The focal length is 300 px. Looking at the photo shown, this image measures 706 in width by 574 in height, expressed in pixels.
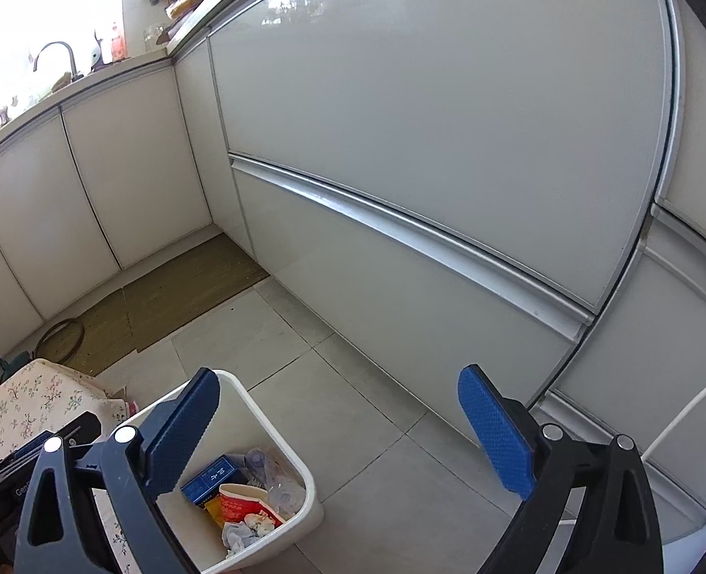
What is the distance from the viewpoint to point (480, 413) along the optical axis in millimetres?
87

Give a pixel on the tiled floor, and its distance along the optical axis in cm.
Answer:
(344,394), 60.6 cm

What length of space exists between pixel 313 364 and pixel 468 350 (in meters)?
0.412

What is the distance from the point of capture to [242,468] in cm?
42.3

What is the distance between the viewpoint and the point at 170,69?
636 mm

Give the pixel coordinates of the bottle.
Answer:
(276, 477)

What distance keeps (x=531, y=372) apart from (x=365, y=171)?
0.289 meters

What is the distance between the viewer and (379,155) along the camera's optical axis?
0.988ft

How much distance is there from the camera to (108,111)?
56.6 centimetres

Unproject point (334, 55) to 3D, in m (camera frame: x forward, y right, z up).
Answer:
(0.262, -0.017, 0.258)

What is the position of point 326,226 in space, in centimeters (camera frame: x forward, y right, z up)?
(45.1, -4.0, 9.2)

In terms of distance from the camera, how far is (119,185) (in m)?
0.716

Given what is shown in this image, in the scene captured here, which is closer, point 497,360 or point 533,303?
point 533,303

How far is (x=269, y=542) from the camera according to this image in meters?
0.193

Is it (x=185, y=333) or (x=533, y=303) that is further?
(x=185, y=333)

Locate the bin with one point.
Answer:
[235, 428]

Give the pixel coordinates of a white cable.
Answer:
(685, 411)

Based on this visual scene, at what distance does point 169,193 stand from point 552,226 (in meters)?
1.071

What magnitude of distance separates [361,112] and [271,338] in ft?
1.913

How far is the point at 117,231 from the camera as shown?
779 millimetres

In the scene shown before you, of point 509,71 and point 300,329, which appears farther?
point 300,329
